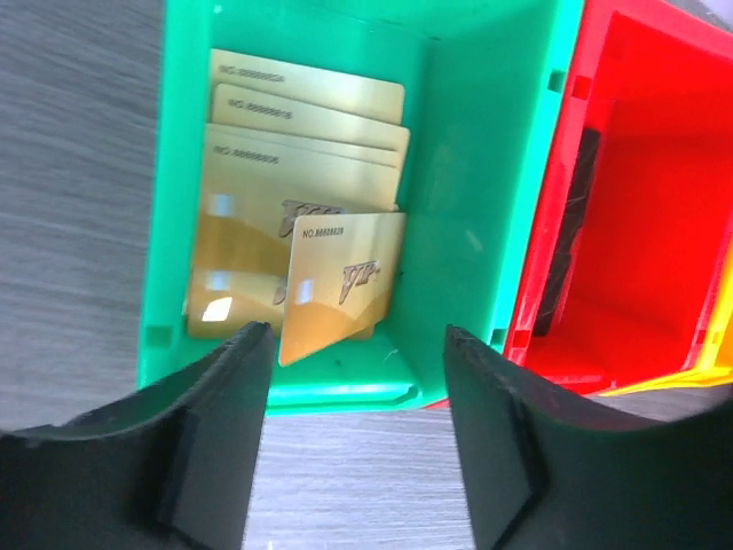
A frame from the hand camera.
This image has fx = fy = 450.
Query: Would a 2.8 in advance of the TCP along its approach vector fall short of the tan card at pixel column 370, row 97?
Result: Yes
Query: How far back from the lens is the green tray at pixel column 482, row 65? I need it in inches. Leave out the unit.
Result: 6.7
Query: Is the pointing axis of your fingers within 0.4 in of the tan card at pixel column 370, row 97?
Result: No
Query: From the wrist camera, does the green tray show up left or right of the gripper?
Result: right
